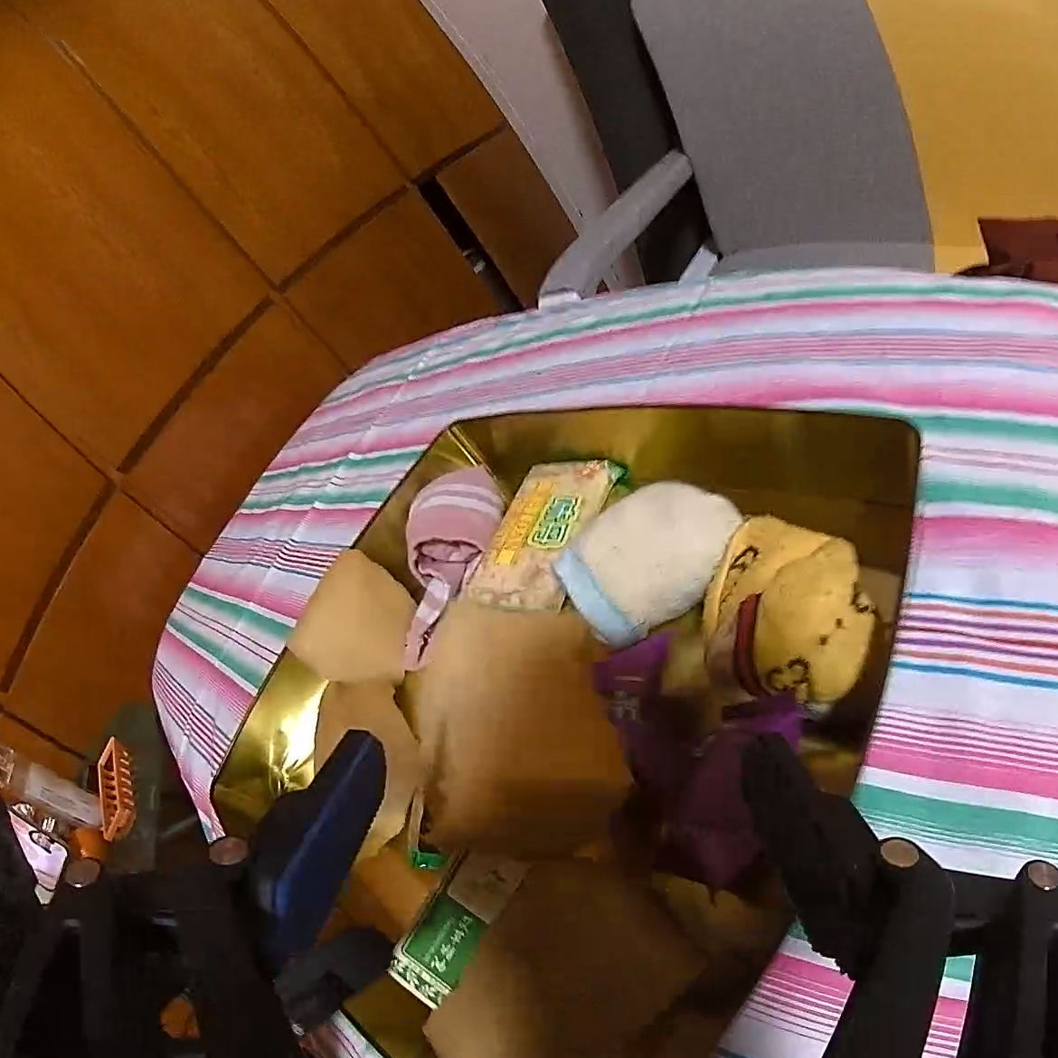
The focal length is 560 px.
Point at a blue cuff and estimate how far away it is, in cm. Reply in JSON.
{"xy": [598, 599], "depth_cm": 21.4}
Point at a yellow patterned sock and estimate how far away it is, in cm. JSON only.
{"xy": [800, 623], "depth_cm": 15.1}
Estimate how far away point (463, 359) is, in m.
0.523
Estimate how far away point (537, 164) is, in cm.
109.0
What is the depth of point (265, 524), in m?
0.553
